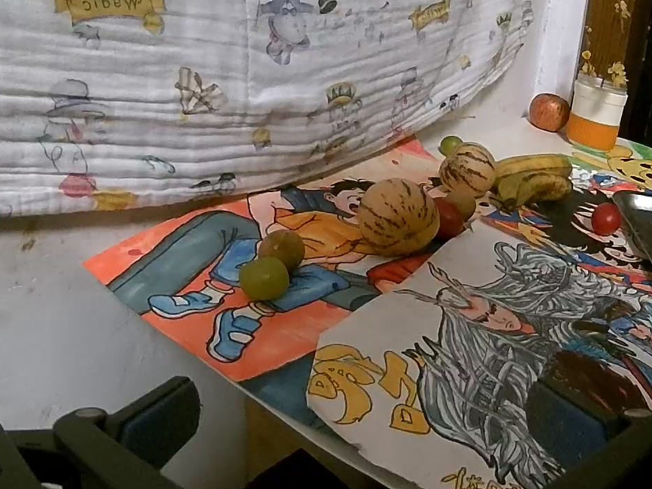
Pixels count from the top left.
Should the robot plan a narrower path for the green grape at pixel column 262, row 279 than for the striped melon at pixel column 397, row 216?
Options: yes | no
yes

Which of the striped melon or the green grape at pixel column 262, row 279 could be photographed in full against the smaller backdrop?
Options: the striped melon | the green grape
the green grape

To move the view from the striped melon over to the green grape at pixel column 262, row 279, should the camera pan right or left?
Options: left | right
left

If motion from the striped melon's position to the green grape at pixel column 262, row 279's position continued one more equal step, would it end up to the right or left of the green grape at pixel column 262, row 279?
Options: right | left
left

